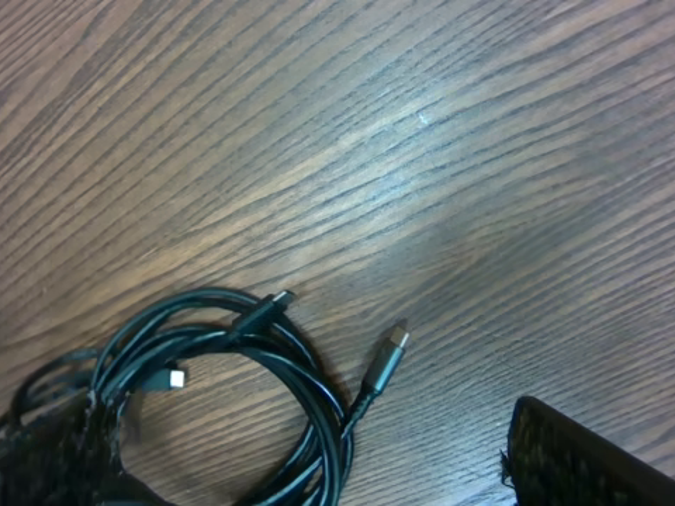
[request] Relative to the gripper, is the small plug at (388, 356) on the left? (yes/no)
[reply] no
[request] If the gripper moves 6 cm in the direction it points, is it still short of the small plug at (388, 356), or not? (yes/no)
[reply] yes
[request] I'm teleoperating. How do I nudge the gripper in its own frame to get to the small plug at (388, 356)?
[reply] right 3.1 cm, down 5.7 cm, forward 9.5 cm
